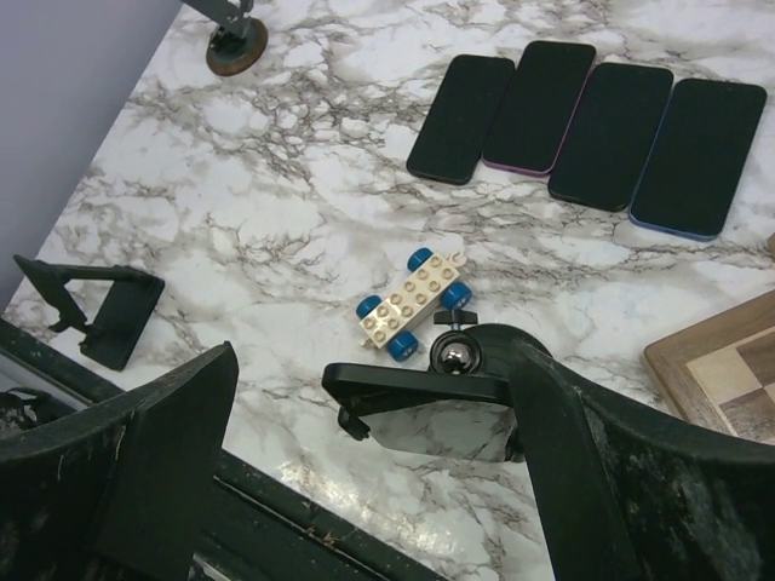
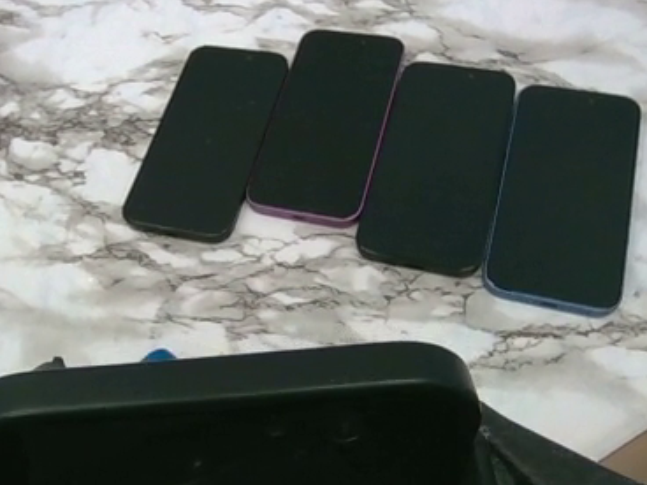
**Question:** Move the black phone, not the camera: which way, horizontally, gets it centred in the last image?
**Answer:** Left.

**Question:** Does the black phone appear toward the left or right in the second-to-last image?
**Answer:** Right.

